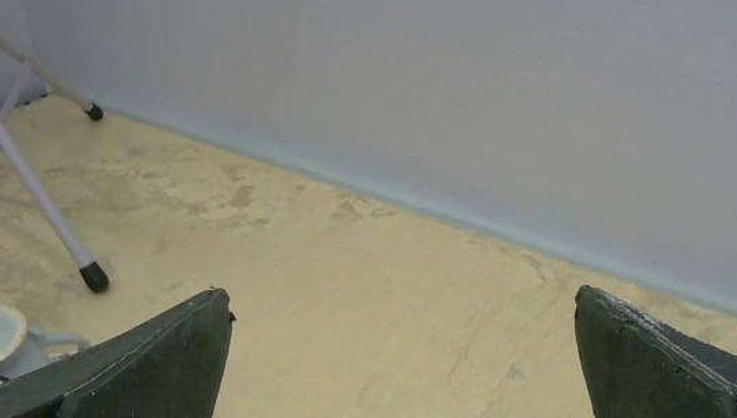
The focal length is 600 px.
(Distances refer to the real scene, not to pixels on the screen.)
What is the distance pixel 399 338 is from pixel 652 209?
302 millimetres

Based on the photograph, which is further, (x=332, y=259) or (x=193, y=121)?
(x=193, y=121)

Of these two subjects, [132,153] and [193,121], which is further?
[193,121]

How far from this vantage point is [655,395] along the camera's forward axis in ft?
0.322

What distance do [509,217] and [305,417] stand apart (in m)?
0.343

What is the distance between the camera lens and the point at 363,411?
1.576 ft

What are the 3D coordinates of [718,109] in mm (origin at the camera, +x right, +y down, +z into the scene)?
(326, -93, 536)

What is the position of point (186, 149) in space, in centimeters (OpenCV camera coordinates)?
(-23.8, -7.8, 80.3)

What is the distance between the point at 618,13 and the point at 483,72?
0.472ft

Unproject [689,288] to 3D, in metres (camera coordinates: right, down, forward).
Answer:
(0.348, 0.086, 0.622)

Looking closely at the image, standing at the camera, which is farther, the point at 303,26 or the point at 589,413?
the point at 303,26

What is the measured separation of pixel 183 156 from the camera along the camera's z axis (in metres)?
0.790

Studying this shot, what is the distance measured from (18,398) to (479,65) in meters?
0.594

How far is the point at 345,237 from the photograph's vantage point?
0.666 meters

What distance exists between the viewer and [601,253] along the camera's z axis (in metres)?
0.654

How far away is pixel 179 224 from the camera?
67.1 cm

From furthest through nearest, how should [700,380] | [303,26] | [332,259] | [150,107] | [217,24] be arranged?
1. [150,107]
2. [217,24]
3. [303,26]
4. [332,259]
5. [700,380]

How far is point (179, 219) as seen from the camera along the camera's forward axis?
681 mm

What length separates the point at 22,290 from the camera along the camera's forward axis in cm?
57.8

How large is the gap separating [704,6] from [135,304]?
579mm

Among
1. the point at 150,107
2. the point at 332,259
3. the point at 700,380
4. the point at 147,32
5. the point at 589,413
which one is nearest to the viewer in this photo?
the point at 700,380

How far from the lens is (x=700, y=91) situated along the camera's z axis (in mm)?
536

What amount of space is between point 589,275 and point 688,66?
0.761 feet
